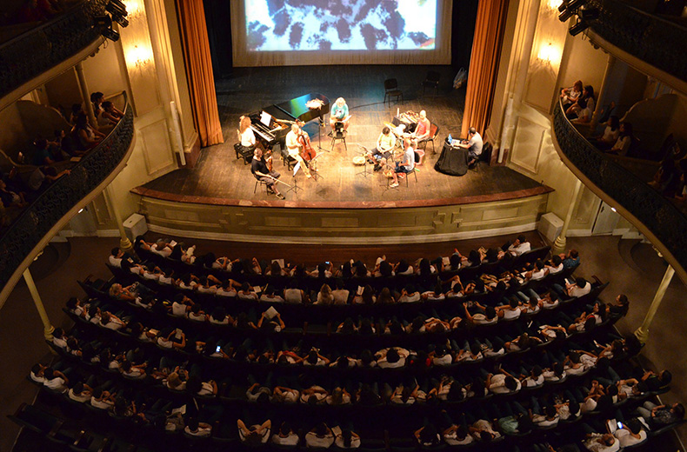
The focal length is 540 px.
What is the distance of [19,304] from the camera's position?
10219mm

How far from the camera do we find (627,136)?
839cm

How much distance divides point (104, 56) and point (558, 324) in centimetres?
945

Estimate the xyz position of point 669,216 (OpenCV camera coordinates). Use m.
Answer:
(4.09, -0.11, 6.81)

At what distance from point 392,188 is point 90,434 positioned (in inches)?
282

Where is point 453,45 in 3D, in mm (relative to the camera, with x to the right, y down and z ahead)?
(3438, -5640, 16938)

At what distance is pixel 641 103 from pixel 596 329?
406cm

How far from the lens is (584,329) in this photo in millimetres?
8391

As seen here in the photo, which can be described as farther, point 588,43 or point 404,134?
point 404,134

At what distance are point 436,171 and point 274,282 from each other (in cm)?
484

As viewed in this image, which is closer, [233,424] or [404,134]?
[233,424]

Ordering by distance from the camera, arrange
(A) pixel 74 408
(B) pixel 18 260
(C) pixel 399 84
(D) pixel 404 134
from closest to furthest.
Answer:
(B) pixel 18 260
(A) pixel 74 408
(D) pixel 404 134
(C) pixel 399 84

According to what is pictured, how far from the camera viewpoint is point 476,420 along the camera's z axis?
7.75m

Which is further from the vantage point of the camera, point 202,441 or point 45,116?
point 45,116

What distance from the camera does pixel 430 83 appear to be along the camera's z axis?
15.4m

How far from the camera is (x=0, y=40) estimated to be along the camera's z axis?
292 inches

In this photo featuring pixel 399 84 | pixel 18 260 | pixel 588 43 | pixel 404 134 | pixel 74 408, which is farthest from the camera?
pixel 399 84

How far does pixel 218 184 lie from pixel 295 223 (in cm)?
202

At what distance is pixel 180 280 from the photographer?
30.6 feet

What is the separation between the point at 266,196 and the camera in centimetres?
1135

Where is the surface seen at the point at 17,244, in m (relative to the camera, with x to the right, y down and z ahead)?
(-4.10, 0.24, 6.82)

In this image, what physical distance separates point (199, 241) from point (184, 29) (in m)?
4.59

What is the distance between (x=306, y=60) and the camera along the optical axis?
56.0 feet
